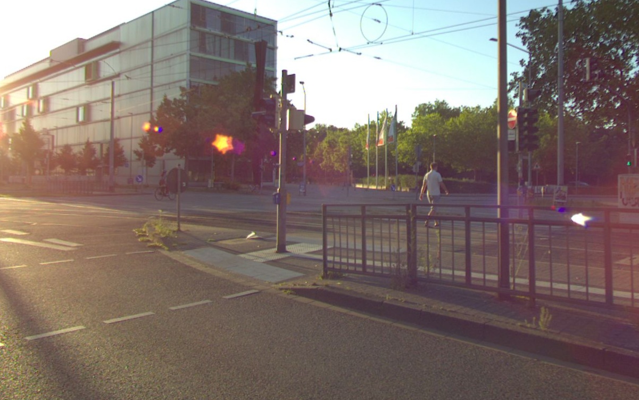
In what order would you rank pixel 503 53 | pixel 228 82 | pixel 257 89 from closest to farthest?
pixel 503 53, pixel 257 89, pixel 228 82

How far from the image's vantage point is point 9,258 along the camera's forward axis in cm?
934

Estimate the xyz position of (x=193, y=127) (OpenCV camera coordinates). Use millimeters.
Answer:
(-14471, -8180, 61585)

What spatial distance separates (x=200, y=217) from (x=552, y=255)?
11.9m

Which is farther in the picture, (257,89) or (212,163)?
(212,163)

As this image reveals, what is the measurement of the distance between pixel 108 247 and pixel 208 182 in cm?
6867

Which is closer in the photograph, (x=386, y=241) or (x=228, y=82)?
(x=386, y=241)

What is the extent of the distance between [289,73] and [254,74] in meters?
61.9

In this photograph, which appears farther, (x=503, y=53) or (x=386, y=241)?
(x=386, y=241)

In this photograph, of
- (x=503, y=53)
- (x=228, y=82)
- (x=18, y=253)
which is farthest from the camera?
(x=228, y=82)

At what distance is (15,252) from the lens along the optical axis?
9.88 m

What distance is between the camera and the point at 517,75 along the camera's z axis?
36378 mm

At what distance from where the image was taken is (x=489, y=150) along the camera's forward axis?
249 feet

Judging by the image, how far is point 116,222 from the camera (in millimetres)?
16043

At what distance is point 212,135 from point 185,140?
8.26 m

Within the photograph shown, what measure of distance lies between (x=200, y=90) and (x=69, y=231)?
194 feet

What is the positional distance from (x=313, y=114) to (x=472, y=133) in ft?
234

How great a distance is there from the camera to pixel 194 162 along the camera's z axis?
248ft

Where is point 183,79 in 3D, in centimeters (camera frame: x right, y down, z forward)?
(-1911, -1661, 7542)

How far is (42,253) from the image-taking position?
9.80m

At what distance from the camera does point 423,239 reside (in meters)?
11.0

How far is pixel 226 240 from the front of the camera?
1152 cm

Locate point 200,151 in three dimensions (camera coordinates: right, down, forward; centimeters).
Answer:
(-1440, -579, 6509)
